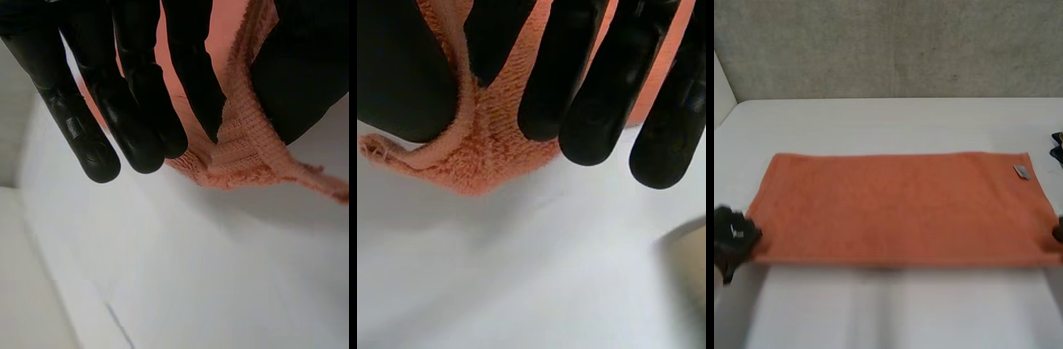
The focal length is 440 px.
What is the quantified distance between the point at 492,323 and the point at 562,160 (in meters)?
0.10

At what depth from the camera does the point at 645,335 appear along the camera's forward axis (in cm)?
27.1

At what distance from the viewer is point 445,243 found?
0.20m

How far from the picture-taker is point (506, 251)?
0.733ft

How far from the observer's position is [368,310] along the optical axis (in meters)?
0.18

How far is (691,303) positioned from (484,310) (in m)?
0.16

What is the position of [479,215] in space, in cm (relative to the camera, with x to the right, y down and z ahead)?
(-2.5, 2.0, 21.7)

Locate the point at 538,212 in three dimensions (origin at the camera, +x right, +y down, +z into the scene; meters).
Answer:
(0.003, 0.021, 0.238)

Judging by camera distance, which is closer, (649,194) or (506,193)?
(506,193)

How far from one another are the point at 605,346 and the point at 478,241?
0.10m

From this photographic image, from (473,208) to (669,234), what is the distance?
14.7 centimetres

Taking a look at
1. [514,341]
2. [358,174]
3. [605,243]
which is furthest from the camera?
[605,243]

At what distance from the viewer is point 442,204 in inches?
8.15

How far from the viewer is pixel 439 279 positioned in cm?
20.1

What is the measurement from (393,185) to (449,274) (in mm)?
48

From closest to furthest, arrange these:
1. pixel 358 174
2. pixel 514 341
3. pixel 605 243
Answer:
1. pixel 358 174
2. pixel 514 341
3. pixel 605 243

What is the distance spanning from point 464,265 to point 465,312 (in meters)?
0.02

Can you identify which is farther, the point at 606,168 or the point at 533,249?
the point at 606,168

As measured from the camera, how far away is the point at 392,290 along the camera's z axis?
18.8cm

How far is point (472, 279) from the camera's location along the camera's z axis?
0.690 ft

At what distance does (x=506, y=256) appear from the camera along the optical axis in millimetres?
223

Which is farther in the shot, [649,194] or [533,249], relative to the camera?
[649,194]

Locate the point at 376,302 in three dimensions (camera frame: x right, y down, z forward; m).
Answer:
(-0.065, 0.054, 0.184)
